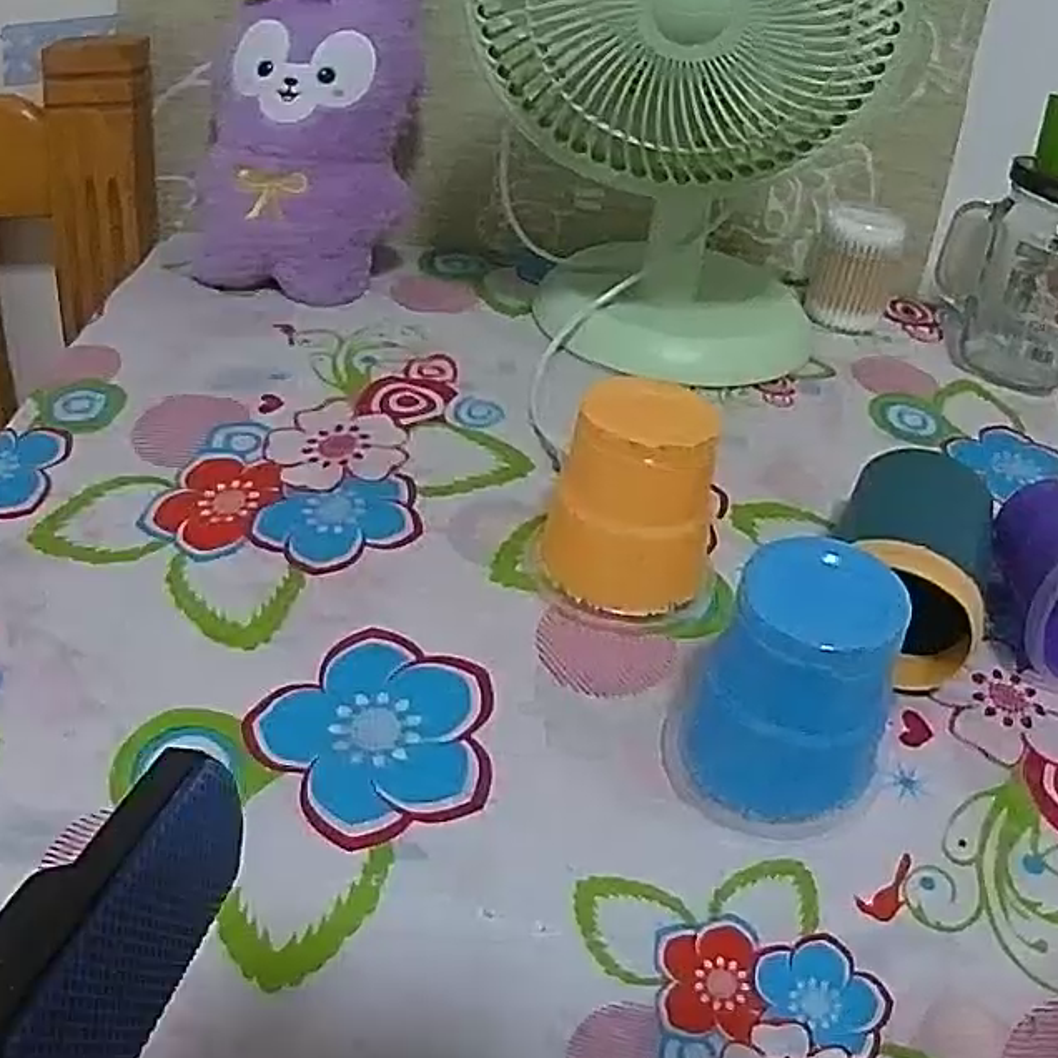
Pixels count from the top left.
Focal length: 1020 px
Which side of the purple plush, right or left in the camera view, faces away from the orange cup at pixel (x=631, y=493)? left
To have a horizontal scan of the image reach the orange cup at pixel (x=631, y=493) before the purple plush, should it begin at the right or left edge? right
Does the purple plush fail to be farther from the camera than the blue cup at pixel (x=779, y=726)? no
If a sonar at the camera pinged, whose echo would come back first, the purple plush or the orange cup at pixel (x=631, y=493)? the orange cup
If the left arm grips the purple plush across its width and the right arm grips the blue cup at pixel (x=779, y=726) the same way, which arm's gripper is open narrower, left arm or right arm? right arm
